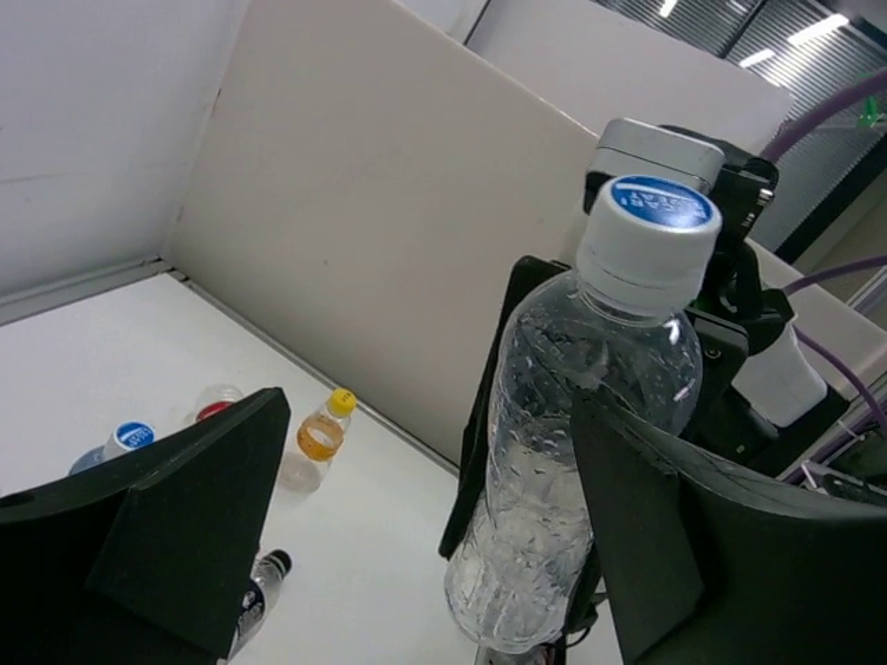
- In the camera's view, shifting the gripper which way, right or left, would narrow the sideways gap to the blue-and-white cap at 645,250?
A) right
B) left
- A
- Setting something down next to the blue-and-white cap at 645,250 but not between the blue-and-white cap at 645,250 and the blue-capped bottle at 133,435, which side of the blue-and-white cap at 645,250 should it go, left or right?
A) right
B) left
- A
- Would the blue-and-white cap at 645,250 need a longer hook than the blue-capped bottle at 133,435 to pull it in to the camera?
A) no
B) yes
- A
- A list sorted from nearest to farthest from the camera puts the blue-capped bottle at 133,435 before the blue-and-white cap at 645,250. Is that order correct or wrong?
A) correct
B) wrong
- B
